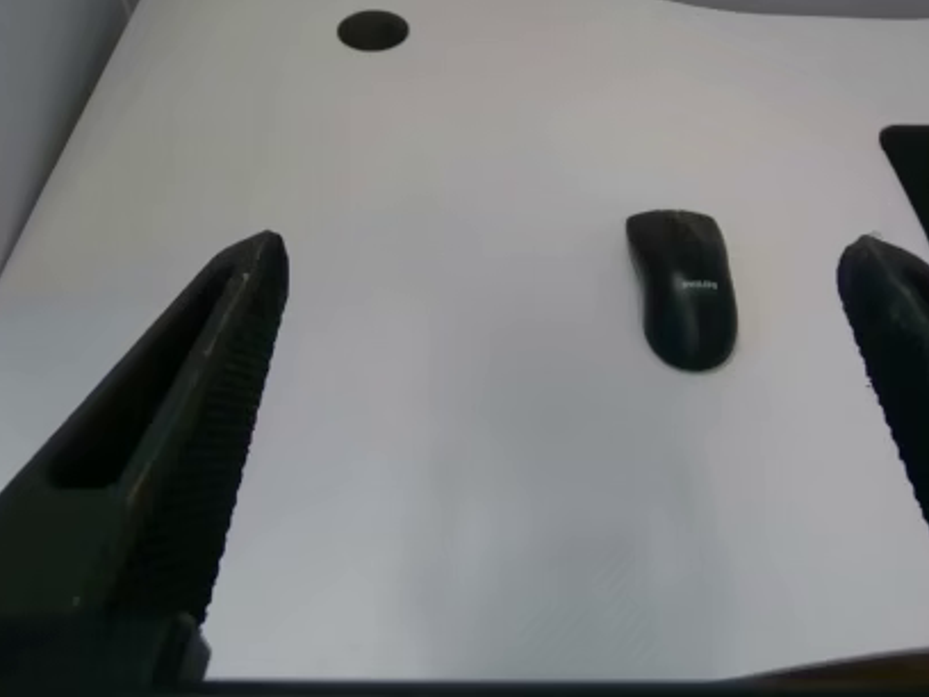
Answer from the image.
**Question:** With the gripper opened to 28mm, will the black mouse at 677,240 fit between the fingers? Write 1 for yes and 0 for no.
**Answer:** 0

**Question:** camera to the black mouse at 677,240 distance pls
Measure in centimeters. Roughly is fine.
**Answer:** 44

